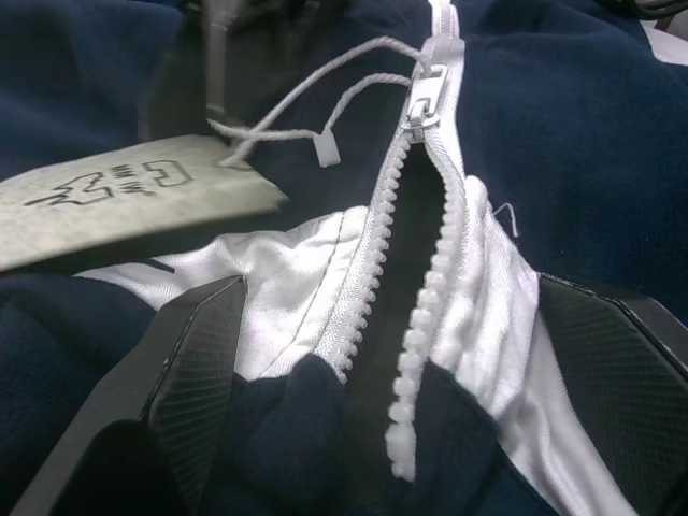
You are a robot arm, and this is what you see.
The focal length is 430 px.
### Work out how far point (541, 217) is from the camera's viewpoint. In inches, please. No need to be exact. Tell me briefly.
4 in.

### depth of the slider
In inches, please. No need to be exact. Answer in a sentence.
It's roughly 5 in from the lens.

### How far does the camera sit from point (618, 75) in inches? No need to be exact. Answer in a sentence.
It's roughly 5 in from the lens.

